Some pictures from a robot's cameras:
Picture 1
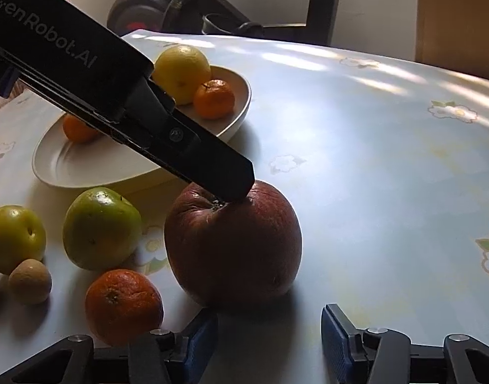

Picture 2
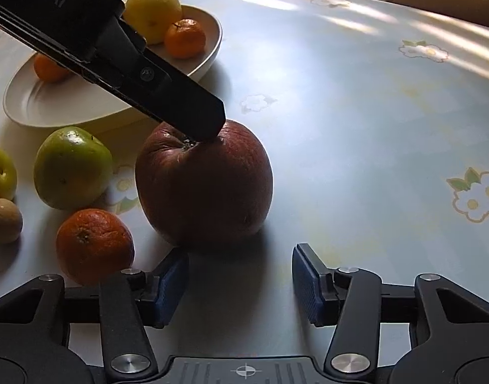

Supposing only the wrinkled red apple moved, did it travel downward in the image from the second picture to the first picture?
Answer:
yes
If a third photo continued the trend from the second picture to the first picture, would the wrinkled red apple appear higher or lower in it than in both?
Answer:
lower
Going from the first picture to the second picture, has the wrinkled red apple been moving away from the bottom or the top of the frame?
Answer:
the bottom
